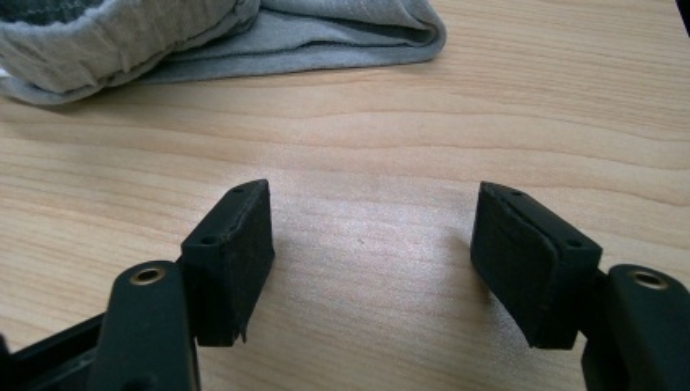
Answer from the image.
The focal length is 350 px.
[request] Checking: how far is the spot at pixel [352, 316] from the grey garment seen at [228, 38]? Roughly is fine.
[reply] 12 cm
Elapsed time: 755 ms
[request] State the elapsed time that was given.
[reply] 755 ms
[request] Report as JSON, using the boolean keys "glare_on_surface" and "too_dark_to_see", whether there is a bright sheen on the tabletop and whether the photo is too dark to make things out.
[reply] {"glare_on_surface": true, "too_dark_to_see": false}
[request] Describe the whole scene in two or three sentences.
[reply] Two black gripper fingers reach in from the lower left and lower right, held open above a light wood-grain surface. A folded grey piece of fabric with a gathered edge lies at the upper left. The rest of the surface in view is mostly clear.
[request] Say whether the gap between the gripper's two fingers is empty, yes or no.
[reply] Yes, it's empty.
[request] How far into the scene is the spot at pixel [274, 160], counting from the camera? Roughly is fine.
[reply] 12 cm
